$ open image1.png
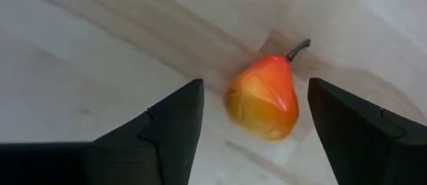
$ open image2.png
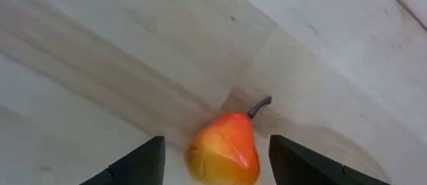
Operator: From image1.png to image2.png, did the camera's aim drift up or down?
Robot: Up
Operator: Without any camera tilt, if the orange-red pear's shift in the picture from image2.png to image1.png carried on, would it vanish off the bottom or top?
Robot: Top
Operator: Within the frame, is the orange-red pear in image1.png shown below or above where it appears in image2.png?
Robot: Above
